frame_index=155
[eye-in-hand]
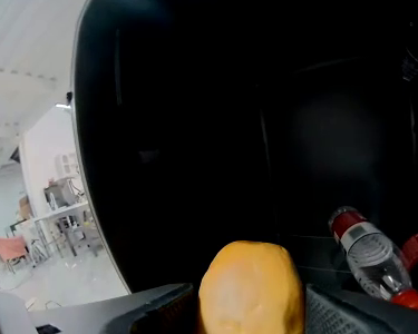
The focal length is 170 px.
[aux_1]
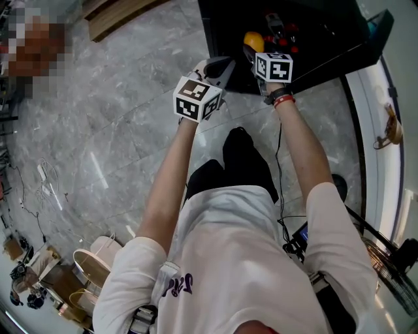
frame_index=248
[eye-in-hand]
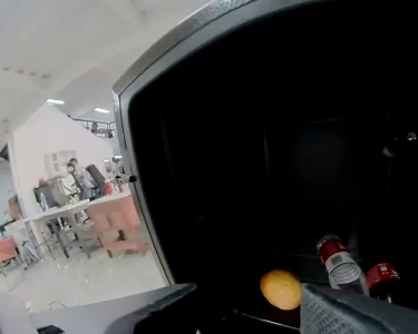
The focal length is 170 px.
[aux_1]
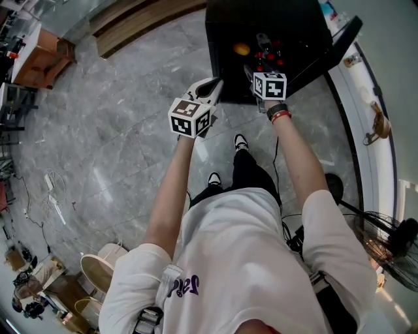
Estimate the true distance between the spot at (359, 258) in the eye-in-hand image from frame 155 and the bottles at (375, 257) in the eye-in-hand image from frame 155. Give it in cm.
2.1
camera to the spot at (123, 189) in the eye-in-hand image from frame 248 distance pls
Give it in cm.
233.5
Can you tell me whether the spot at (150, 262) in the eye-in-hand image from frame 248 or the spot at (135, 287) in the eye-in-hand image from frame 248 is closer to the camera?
spot at (135, 287) in the eye-in-hand image from frame 248
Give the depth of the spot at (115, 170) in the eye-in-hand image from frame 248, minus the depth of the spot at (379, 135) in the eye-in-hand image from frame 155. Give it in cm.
598.9
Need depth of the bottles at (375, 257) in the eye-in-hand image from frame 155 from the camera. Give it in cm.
12.2
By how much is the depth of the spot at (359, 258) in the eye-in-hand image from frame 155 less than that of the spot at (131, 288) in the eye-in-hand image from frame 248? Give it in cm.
125.7
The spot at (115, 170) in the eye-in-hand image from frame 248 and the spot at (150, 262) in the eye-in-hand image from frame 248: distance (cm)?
526.6
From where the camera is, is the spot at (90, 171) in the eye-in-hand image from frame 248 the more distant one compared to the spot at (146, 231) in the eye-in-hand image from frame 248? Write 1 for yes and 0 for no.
1
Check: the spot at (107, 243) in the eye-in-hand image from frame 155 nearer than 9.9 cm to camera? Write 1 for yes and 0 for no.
0
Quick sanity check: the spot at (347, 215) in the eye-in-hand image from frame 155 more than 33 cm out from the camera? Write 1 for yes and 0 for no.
0
